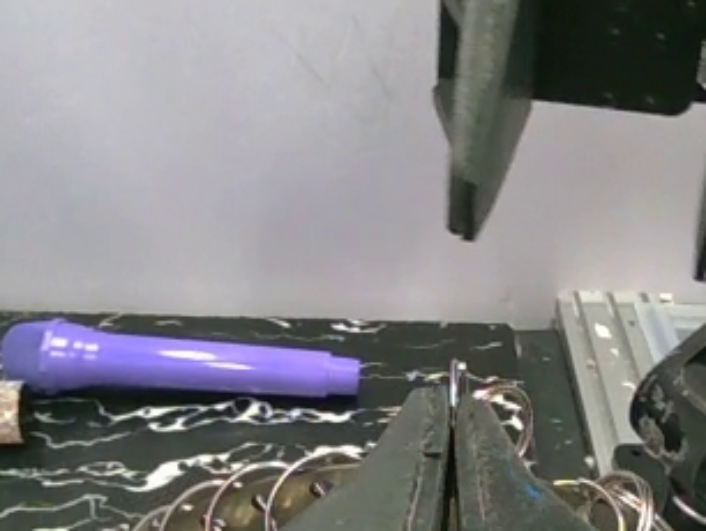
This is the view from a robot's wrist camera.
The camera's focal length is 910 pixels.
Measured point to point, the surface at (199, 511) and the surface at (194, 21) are 12.5 inches apart.
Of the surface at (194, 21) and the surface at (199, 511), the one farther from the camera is the surface at (194, 21).
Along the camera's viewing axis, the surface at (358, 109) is 25.6 inches out.
